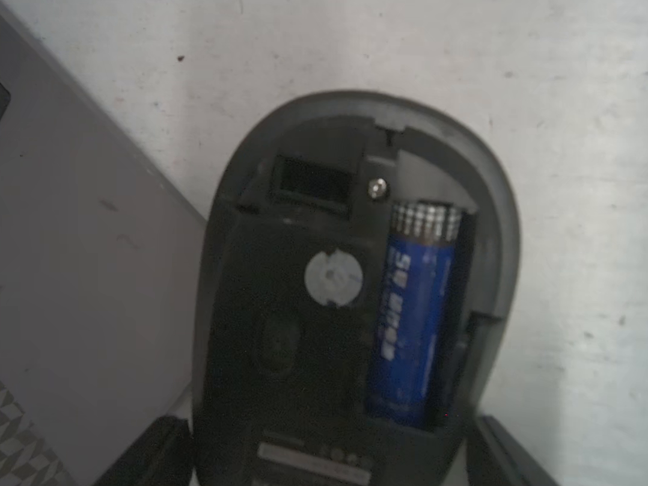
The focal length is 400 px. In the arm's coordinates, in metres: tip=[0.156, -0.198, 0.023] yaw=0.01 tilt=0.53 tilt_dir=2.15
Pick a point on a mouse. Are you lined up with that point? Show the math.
Mouse: at (293, 342)
Going straight down, the gripper lands at: (290, 413)
Offset right in the image: about 0.005 m
Offset up in the image: about 0.021 m
Image right, in the arm's axes = (cos(yaw), sin(yaw)) = (cos(0.01), sin(0.01)) = (1.000, 0.010)
Image up, in the arm's axes = (-sin(yaw), cos(yaw)) = (-0.010, 1.000)
Move = offset right * image right + offset up * image up = 0.005 * (1.000, 0.010) + 0.021 * (-0.010, 1.000) = (0.005, 0.021) m
Target = tip + move = (0.156, -0.198) + (0.005, 0.021) = (0.161, -0.177) m
Length of the move = sqrt(0.005^2 + 0.021^2) = 0.022 m
Lined up (within 0.02 m)? 0.022 >= 0.02, so no
